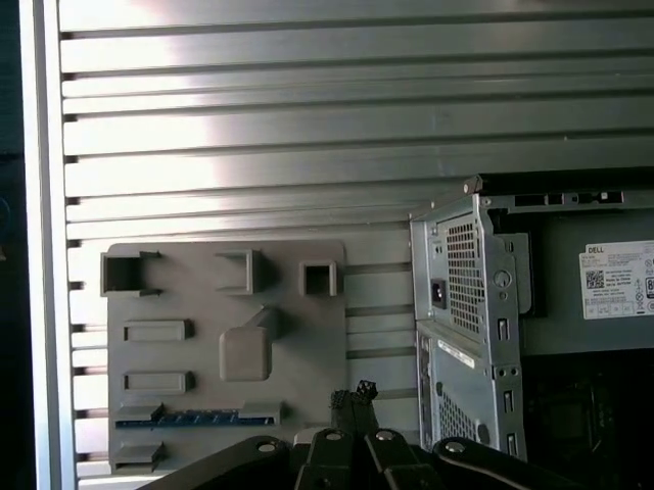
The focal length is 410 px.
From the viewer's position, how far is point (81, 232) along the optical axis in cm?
37.6

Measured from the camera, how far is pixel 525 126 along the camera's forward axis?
388 millimetres

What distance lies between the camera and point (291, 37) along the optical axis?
38.6cm

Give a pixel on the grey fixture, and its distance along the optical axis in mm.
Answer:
(306, 336), 372 mm

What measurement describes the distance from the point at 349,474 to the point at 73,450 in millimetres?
391

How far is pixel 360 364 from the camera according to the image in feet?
1.245

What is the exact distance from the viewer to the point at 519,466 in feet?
0.313

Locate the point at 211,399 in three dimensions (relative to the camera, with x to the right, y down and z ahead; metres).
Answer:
(-0.105, 0.136, 0.368)

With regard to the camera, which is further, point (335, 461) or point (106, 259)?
point (106, 259)

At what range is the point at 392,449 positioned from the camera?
10.5 cm

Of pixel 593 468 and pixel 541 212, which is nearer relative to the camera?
pixel 541 212

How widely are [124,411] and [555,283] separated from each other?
35.3cm

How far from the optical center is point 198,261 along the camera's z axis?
1.217ft

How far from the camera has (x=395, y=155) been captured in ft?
1.263

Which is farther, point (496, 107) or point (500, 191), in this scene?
point (496, 107)

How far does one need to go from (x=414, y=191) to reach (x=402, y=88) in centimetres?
10.0

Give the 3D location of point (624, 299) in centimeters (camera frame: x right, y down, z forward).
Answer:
(17.0, 2.8, 22.8)

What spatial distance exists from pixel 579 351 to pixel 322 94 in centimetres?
29.9
